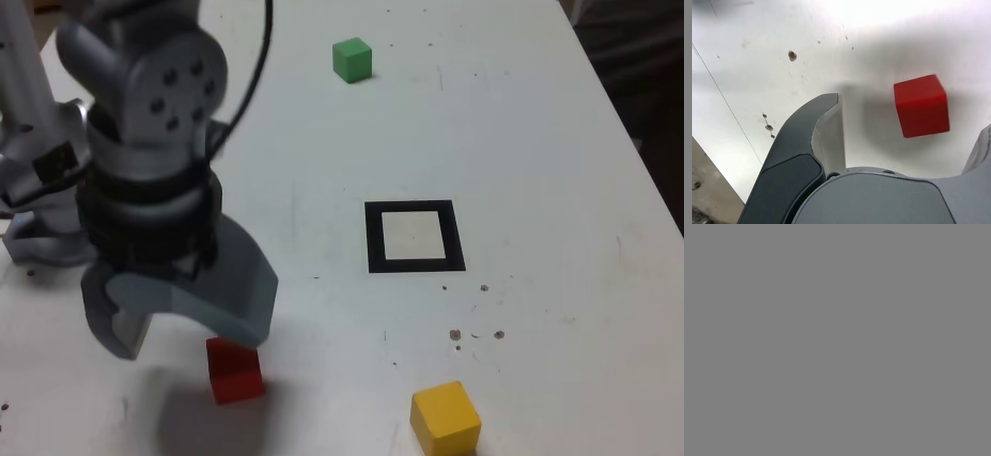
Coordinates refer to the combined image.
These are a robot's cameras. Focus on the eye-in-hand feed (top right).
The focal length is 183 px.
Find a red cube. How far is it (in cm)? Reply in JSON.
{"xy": [922, 105], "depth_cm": 15.2}
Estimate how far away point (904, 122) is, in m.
0.163
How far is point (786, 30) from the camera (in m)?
0.178
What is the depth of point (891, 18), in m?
0.156
